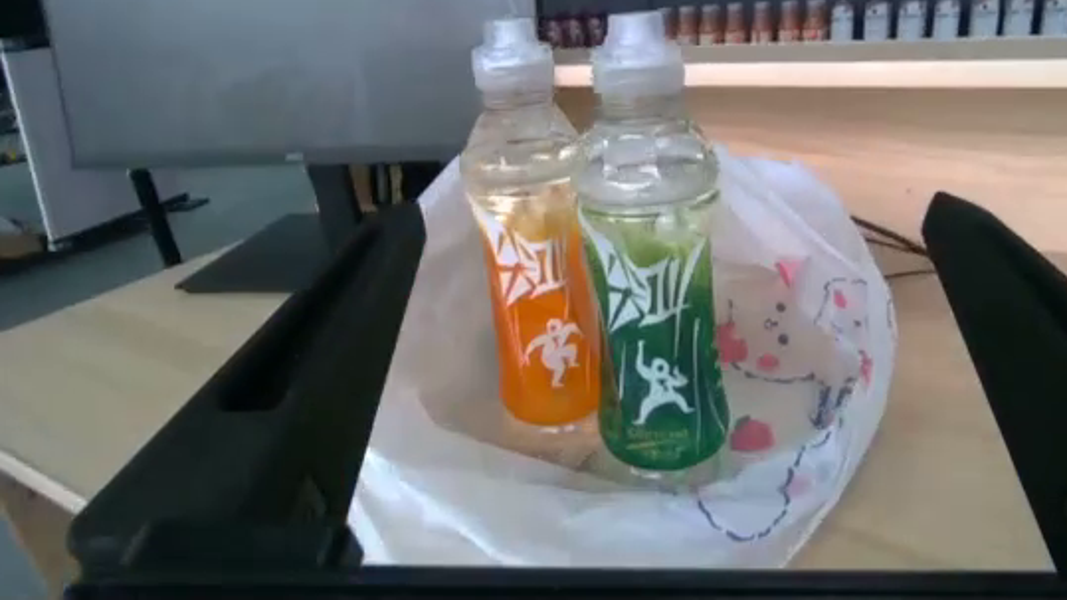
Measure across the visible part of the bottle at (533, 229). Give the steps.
Actual span ≈ 21.7 cm
Edges: (495, 23), (569, 426)
Span in the image = √((569 − 495)² + (426 − 23)²) = 410 px
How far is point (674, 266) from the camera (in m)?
0.28
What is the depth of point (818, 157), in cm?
59.7
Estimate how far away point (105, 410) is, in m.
0.46
